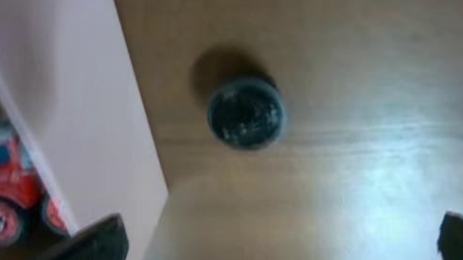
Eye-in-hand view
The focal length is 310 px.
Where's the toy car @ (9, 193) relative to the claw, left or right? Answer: left
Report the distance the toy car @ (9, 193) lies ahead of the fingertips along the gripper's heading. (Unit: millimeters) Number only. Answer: 78
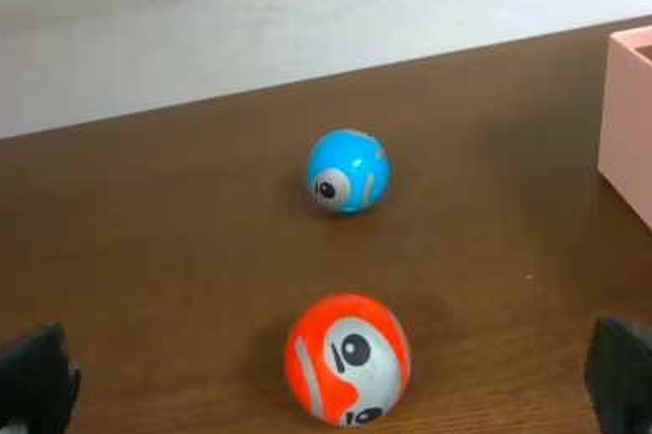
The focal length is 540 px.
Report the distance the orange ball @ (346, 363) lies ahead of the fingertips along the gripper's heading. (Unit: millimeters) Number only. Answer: 93
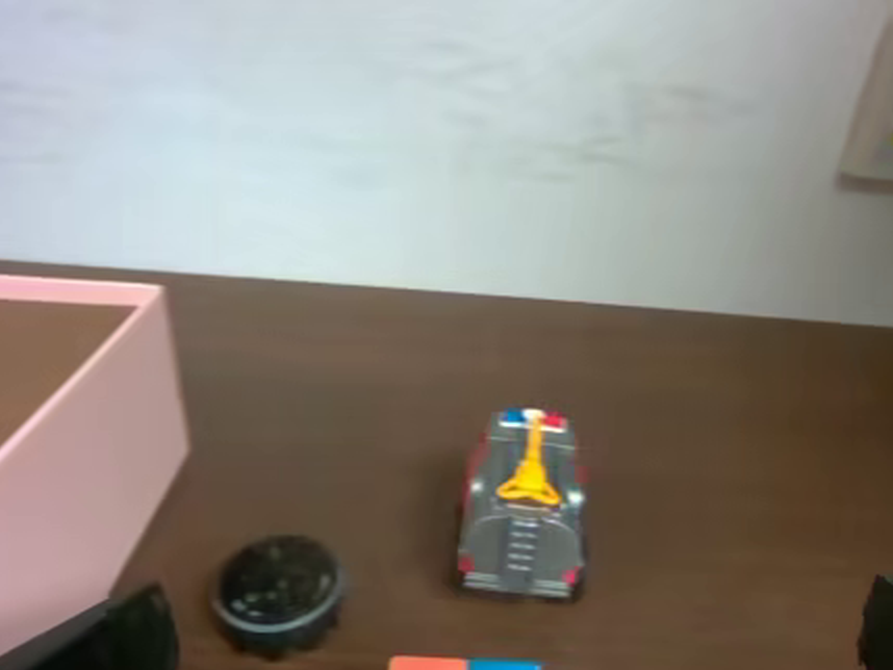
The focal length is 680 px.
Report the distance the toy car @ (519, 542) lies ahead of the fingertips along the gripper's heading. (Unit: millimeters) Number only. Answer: 144
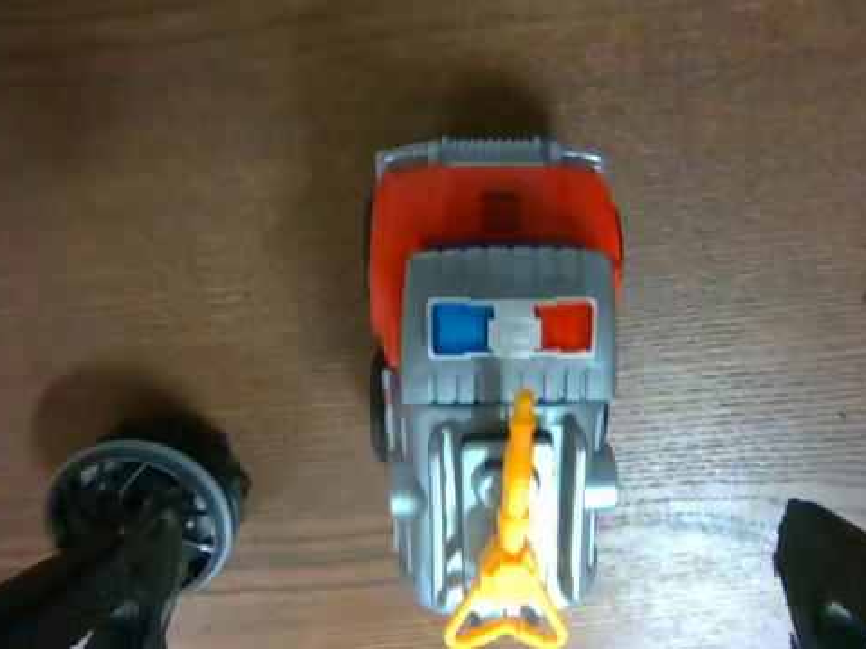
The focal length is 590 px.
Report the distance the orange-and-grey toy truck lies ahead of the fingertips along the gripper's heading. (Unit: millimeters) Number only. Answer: 49
